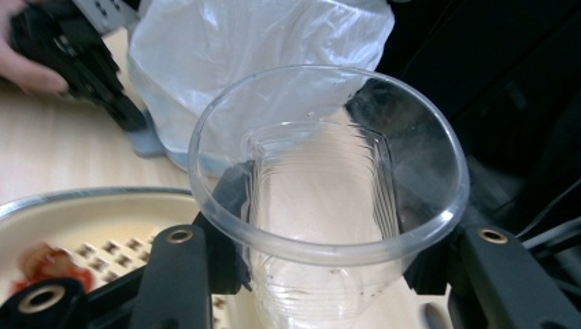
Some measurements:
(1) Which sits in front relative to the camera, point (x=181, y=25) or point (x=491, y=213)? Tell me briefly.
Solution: Point (x=181, y=25) is nearer the lens.
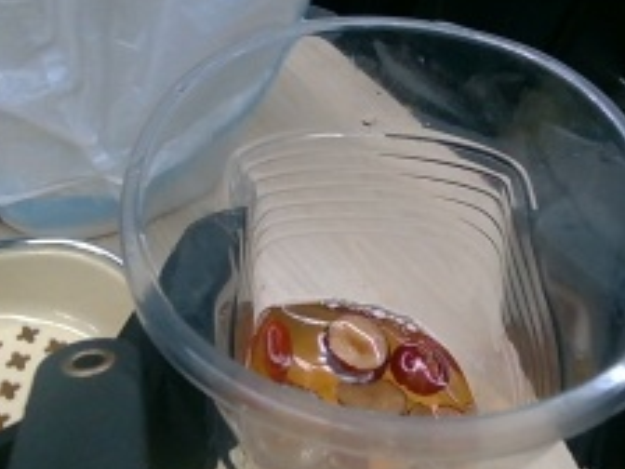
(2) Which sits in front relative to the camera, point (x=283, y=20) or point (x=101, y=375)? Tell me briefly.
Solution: Point (x=101, y=375) is nearer the lens.
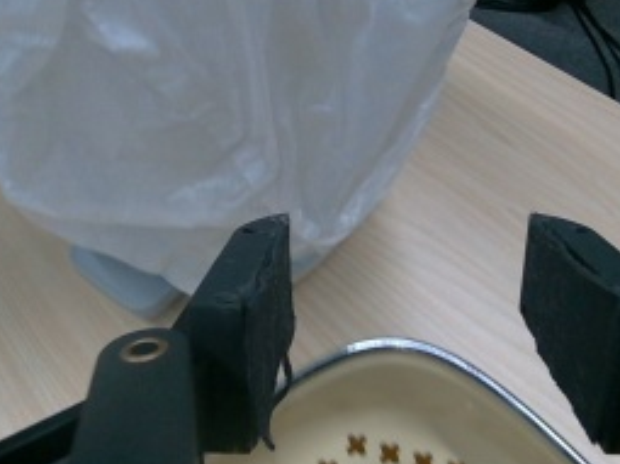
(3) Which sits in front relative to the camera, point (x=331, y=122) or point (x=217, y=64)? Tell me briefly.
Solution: Point (x=217, y=64) is nearer the lens.
